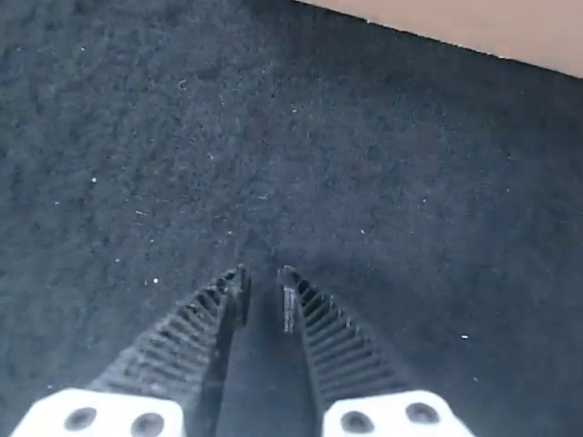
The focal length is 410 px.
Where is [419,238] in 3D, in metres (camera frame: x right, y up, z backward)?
(0.048, -0.009, -0.151)

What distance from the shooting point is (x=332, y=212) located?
0.150 meters

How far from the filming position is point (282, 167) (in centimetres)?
15.1

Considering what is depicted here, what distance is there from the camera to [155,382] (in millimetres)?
83

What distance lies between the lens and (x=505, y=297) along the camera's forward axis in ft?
0.492

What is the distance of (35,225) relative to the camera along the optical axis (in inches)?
5.63

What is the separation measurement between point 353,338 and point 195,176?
0.270 ft

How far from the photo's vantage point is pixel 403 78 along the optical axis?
155mm

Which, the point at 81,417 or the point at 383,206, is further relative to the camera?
the point at 383,206

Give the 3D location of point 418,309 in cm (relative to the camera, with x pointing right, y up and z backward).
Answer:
(4.7, -3.4, -14.9)

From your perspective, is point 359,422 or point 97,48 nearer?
point 359,422

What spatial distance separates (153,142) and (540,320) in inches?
6.00

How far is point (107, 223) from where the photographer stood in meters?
0.145

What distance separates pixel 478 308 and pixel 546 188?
0.168ft

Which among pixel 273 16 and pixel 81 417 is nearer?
pixel 81 417

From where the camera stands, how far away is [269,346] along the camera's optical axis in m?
0.135

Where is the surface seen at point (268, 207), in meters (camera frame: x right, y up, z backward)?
(-0.006, 0.003, -0.149)

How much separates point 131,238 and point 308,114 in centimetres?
7.7

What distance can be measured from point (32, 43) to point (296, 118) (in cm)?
9.8

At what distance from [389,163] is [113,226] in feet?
0.332

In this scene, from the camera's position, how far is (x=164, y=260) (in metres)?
0.145
